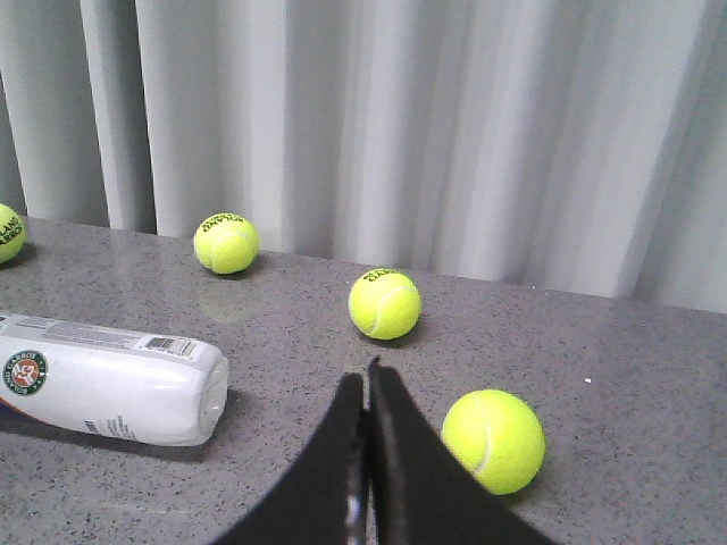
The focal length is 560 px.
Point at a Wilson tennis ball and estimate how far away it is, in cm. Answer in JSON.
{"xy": [225, 239], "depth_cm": 58.8}
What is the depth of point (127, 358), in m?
0.369
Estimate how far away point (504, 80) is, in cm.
58.4
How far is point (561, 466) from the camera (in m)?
0.407
